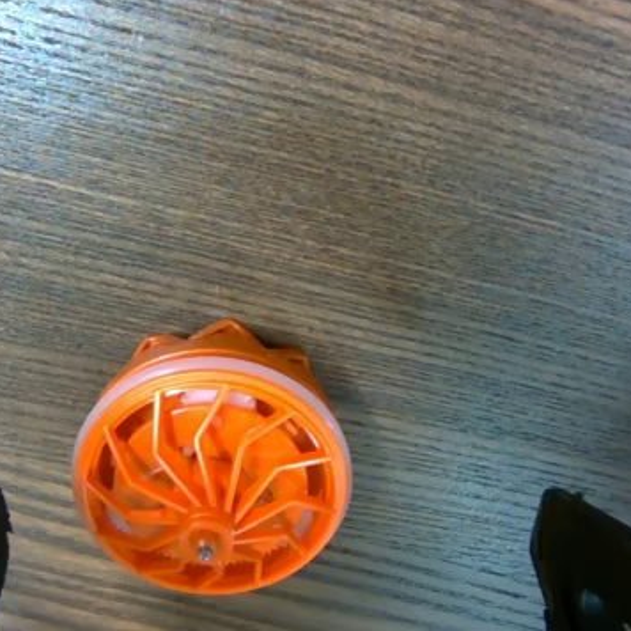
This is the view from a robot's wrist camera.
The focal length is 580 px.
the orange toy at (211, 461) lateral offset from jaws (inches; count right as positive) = -0.4
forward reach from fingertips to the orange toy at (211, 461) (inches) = 0.3
